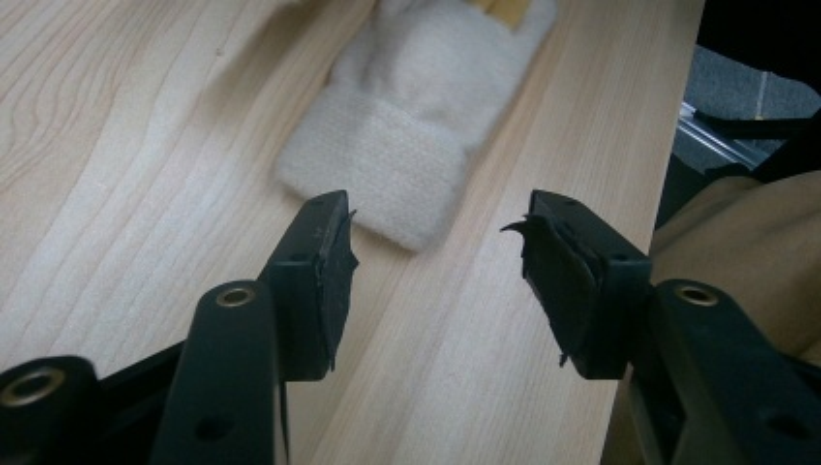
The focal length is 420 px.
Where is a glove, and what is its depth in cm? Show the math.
Position in the image: (403, 113)
Endpoints: (341, 54), (490, 129)
Size in pixels = √((490 - 341)² + (129 - 54)²) = 167 px
Physical size ≈ 8.0 cm
Distance = focal length × physical size / size in pixels = 420 × 8.0 / 167 = 20.1 cm
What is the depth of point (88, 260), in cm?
15.8
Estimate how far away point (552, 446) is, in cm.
17.5
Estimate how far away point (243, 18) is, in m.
0.208
